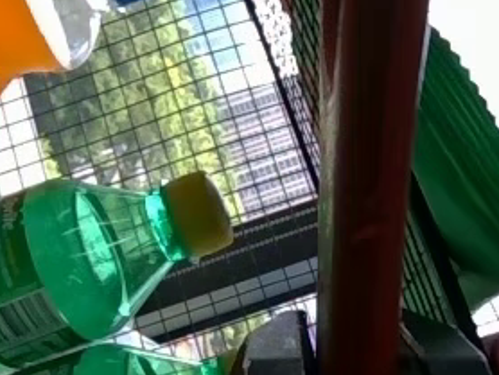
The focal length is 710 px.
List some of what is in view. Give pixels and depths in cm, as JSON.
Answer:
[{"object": "opener", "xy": [374, 194], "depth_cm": 6.1}]

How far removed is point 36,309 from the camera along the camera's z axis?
0.233m

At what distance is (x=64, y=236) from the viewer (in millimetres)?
237

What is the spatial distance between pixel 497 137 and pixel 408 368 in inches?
2.67

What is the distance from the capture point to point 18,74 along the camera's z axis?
0.298 m

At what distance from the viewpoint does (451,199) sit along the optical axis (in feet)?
0.426

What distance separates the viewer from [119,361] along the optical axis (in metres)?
0.233

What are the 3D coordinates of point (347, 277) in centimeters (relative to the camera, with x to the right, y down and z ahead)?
(0.9, 0.8, 6.3)

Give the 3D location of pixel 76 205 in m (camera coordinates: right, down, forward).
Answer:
(-0.059, 0.006, 0.243)

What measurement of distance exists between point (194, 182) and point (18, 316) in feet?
0.246

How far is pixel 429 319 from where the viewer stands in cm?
8.1

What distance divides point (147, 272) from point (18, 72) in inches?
4.15

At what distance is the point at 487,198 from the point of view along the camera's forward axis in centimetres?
12.5

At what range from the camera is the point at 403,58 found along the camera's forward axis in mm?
60
